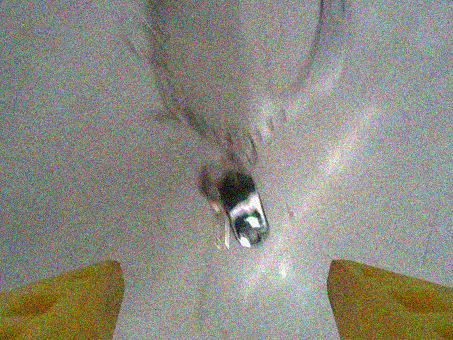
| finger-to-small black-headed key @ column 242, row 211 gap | 8.1 cm |
